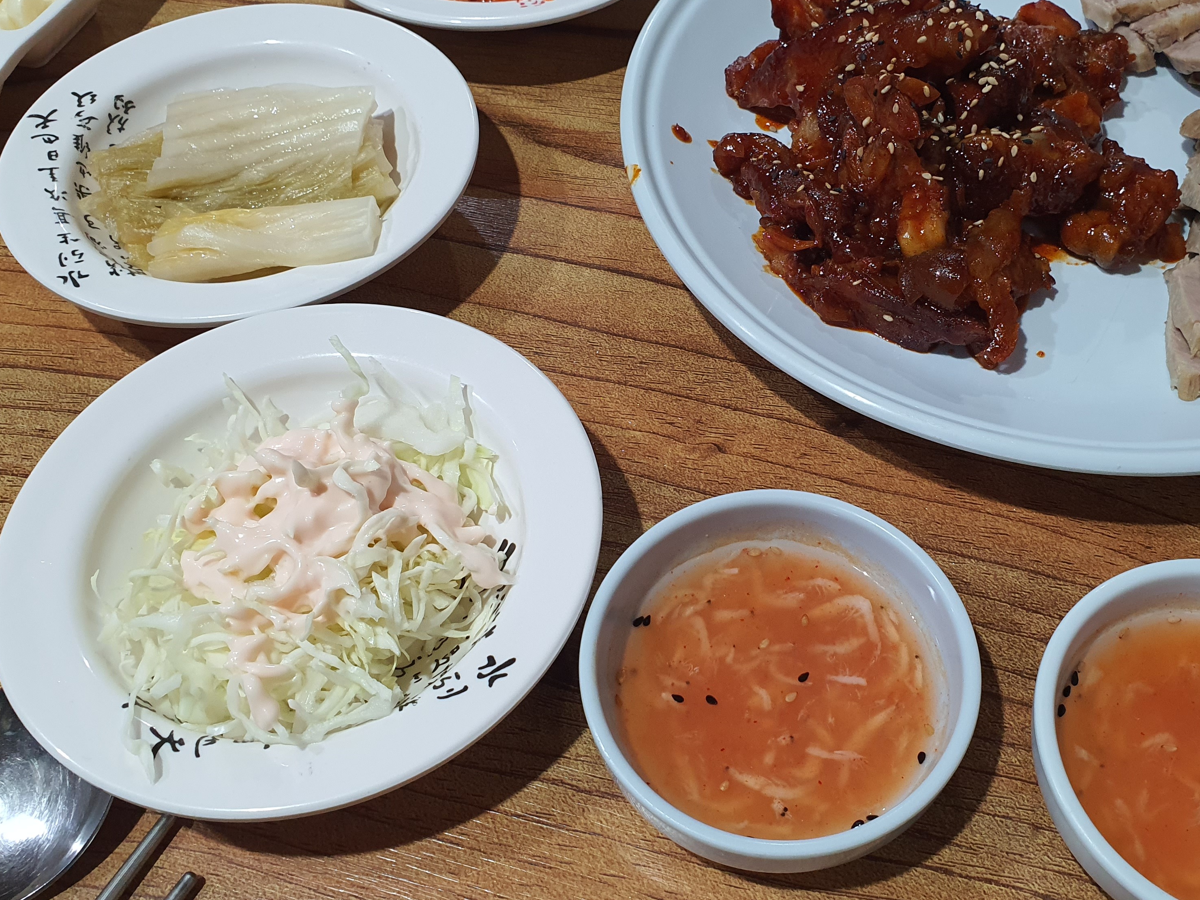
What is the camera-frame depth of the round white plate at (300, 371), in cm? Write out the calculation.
Opposite edges: (0, 562), (596, 562)
Real span across the line of sight ≈ 15.2 cm
Span in the image = 596 - 0 = 596 px
Focal length ≈ 1230 px
Depth = focal length × real span / span in the image = 1230 × 15.2 / 596 = 31.4 cm
